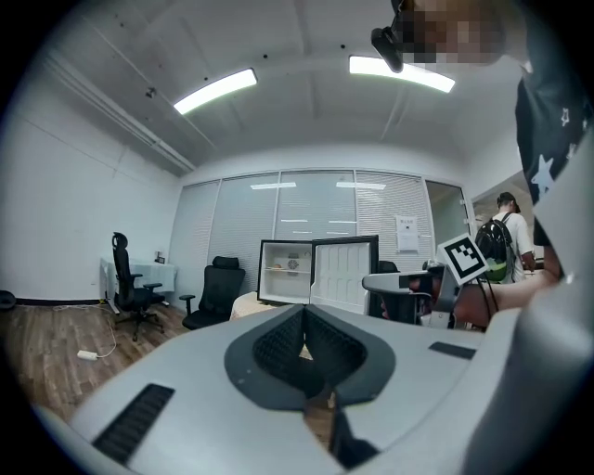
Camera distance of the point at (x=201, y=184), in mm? Around 2284 mm
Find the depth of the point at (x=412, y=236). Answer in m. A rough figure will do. Around 1.59 m
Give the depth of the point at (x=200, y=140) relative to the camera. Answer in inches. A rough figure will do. Around 87 in
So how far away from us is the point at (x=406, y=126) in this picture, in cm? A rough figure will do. Around 181 cm
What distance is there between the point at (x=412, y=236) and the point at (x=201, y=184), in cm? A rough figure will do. Around 361 cm
